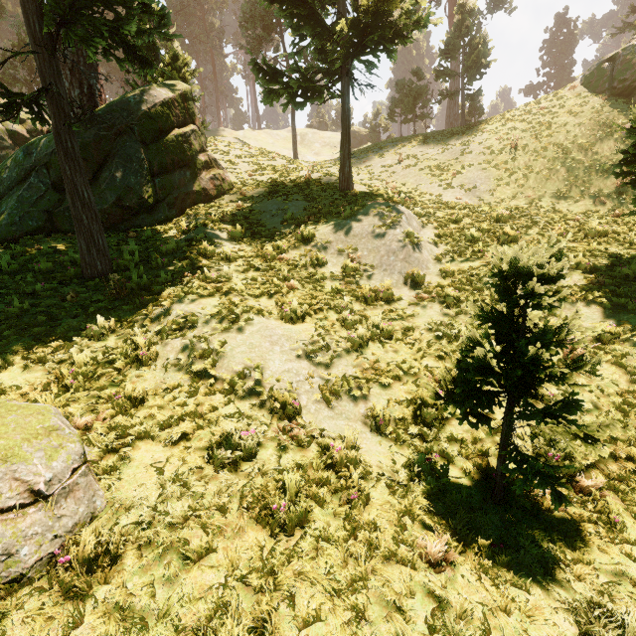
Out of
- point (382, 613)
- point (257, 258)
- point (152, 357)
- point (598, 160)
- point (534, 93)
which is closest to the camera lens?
point (382, 613)

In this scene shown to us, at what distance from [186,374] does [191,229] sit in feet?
26.3

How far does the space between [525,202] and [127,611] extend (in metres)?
22.7

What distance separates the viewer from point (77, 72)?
13.1m

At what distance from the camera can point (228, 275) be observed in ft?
29.8

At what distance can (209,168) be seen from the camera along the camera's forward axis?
17.2m

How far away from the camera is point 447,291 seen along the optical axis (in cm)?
877

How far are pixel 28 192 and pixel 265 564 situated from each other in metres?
15.5

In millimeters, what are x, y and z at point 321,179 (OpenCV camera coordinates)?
(227, -9059, 20781)

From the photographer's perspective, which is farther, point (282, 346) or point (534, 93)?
point (534, 93)

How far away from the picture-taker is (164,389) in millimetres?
5488

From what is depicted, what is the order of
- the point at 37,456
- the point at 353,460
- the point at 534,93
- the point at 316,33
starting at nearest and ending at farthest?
the point at 37,456
the point at 353,460
the point at 316,33
the point at 534,93

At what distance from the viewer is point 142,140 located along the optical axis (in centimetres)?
1333

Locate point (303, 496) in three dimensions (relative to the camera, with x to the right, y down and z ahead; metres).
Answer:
(-0.17, 2.12, 3.78)

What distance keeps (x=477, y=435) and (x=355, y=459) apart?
8.44 ft

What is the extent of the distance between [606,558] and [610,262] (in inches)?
344

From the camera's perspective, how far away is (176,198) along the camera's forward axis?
14688 mm

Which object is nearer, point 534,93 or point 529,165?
point 529,165

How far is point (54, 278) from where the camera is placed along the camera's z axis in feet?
29.8

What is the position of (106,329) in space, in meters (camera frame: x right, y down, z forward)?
(-4.50, 0.24, 6.78)

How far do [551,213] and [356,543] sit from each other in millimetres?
20223

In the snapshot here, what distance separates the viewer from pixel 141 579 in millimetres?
2779

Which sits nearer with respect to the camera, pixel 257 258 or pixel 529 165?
pixel 257 258
